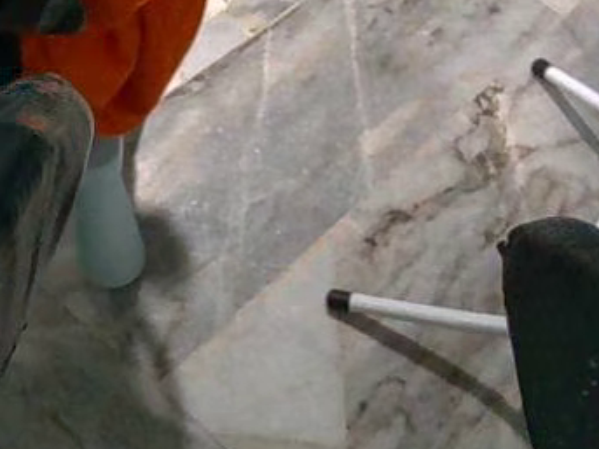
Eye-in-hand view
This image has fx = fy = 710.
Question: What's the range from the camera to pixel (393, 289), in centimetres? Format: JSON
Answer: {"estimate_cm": 94}

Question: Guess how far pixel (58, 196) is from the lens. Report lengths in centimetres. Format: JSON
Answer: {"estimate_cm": 8}

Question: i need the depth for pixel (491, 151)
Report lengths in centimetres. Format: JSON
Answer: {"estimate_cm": 105}

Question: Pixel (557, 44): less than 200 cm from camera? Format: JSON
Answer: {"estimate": true}

